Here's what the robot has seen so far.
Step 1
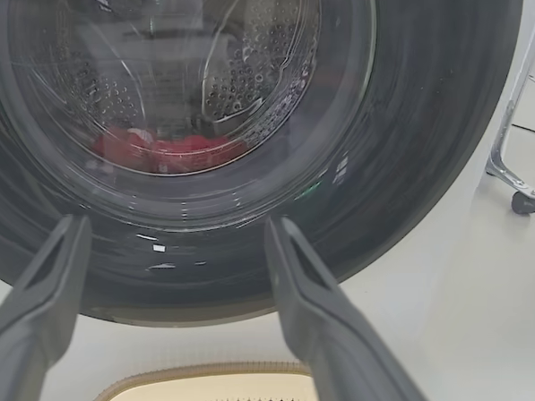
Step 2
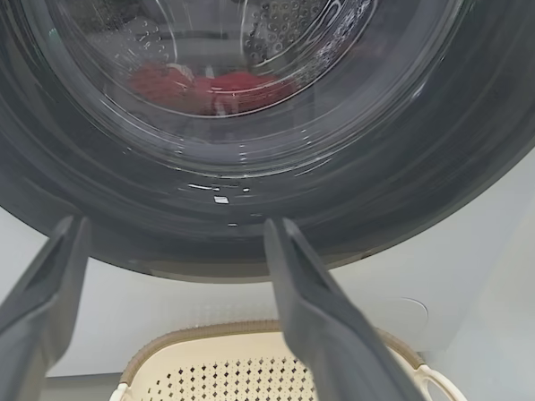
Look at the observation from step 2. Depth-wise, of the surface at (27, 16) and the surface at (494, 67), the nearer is the surface at (27, 16).
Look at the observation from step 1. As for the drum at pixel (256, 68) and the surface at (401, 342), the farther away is the surface at (401, 342).
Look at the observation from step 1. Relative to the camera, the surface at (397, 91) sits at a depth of 347 mm.
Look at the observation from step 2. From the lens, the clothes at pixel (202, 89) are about 377 mm away.
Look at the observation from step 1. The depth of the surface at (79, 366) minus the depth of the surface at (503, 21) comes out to 127 mm.
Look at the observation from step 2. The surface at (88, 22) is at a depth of 300 mm.
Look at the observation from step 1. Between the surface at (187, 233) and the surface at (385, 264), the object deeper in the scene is the surface at (385, 264).
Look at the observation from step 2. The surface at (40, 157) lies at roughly 281 mm from the camera.
